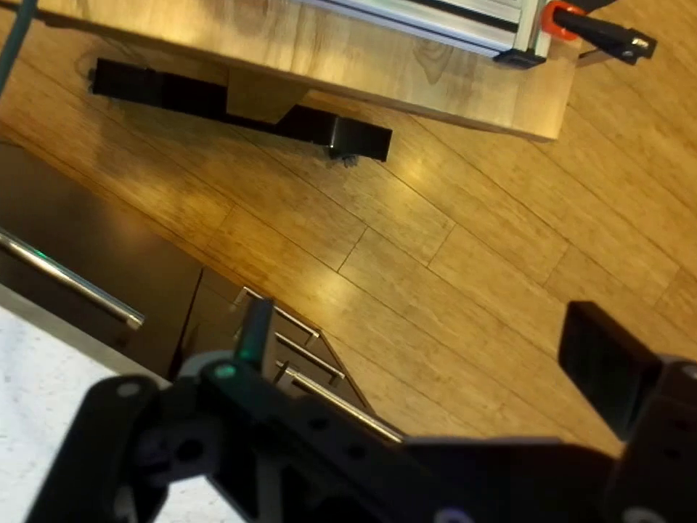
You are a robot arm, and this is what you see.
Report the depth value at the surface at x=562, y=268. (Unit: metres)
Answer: Approximately 1.417 metres.
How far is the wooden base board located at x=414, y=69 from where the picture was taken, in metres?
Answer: Approximately 0.535 metres.
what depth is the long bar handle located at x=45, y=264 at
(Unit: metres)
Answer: Approximately 0.389 metres.
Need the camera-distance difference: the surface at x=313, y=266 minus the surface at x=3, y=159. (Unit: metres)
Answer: Approximately 0.460 metres.
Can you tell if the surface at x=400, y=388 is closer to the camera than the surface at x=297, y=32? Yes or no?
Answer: No.
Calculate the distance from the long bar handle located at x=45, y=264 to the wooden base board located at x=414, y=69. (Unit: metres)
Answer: Approximately 0.381 metres.
